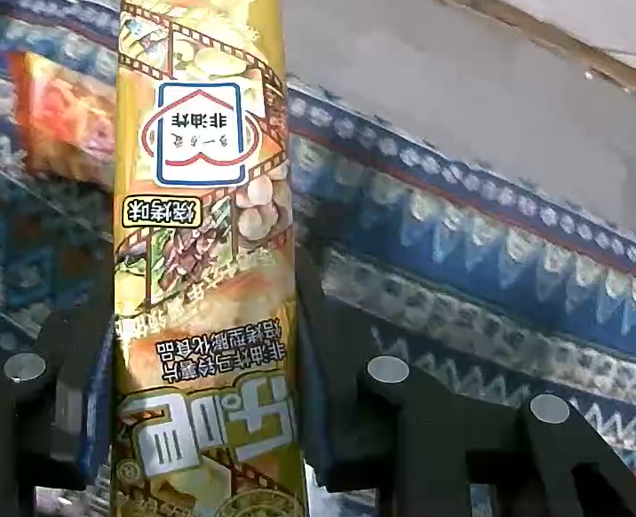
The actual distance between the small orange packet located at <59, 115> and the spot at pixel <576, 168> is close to 75.4 cm.
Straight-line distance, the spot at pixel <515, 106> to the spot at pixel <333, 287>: 61.1 cm.
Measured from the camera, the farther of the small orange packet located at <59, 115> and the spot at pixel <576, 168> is the spot at pixel <576, 168>.
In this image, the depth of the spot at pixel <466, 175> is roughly 32.0 cm.
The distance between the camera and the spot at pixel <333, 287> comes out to 31.9 cm.
